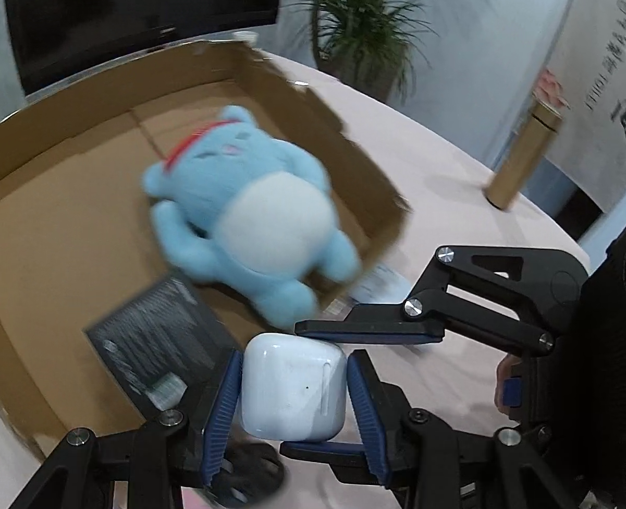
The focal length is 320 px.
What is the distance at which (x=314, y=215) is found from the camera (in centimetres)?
25.1

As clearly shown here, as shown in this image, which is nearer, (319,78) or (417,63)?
(319,78)

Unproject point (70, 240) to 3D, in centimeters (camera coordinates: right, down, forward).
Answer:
(-21.9, -1.6, 22.9)

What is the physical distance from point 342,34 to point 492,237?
1088 millimetres

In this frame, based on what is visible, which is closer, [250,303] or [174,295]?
[174,295]

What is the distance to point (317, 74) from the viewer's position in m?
0.733

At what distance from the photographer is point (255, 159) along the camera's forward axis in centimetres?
24.1

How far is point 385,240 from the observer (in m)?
0.308

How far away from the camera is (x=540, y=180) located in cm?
159.6

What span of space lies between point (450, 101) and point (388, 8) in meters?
0.610

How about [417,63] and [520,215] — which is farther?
[417,63]

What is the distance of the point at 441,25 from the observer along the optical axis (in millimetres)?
1221

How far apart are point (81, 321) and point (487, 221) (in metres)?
0.545

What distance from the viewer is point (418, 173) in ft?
1.629

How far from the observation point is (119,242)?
0.817 feet

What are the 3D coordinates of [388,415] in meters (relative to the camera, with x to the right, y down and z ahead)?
(0.021, 0.042, 0.076)

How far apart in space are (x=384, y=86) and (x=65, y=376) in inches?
58.92

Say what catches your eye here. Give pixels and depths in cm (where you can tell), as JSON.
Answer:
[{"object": "dark booklet", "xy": [158, 330], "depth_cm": 20.1}, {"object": "pink tablecloth", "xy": [439, 173], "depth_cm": 51.4}, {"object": "cardboard box", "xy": [7, 351]}, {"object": "white earbud case", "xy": [291, 386], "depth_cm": 10.1}, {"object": "gold flask", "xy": [519, 163], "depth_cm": 42.8}, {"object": "blue plush toy", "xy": [247, 215], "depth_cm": 23.0}]
